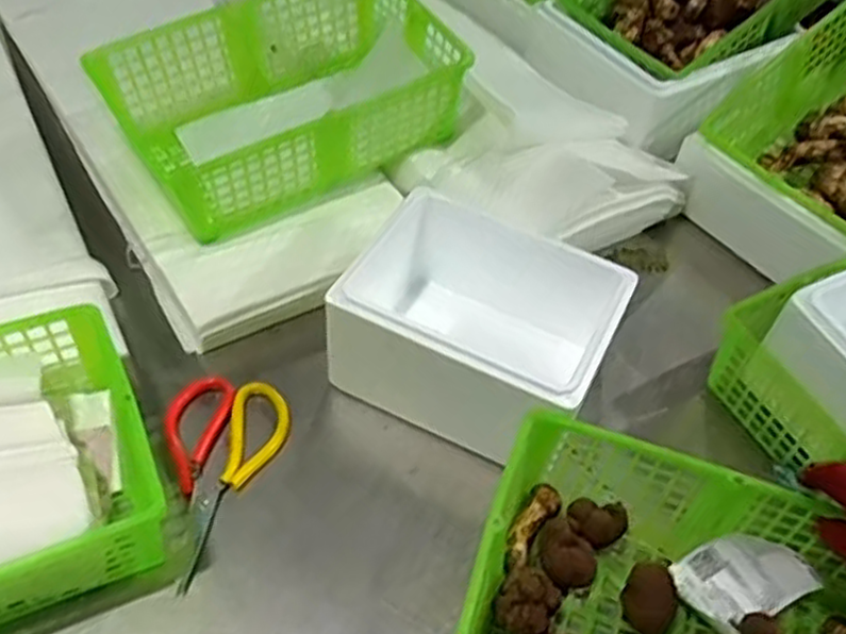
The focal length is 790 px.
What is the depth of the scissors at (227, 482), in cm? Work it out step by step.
Edges: (291, 411), (177, 581)
Physical size across the line of sight ~ 17.8 cm
Apparent size = sqrt((291 - 177)**2 + (581 - 411)**2) = 205 px
Distance from the camera = focal length * physical size / apparent size = 790 * 17.8 / 205 = 68.6 cm
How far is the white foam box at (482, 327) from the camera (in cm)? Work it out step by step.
Edges: (333, 283), (584, 399)
Physical size across the line of sight ~ 25.9 cm
Apparent size = sqrt((584 - 333)**2 + (399 - 283)**2) = 277 px
Distance from the camera = focal length * physical size / apparent size = 790 * 25.9 / 277 = 73.9 cm
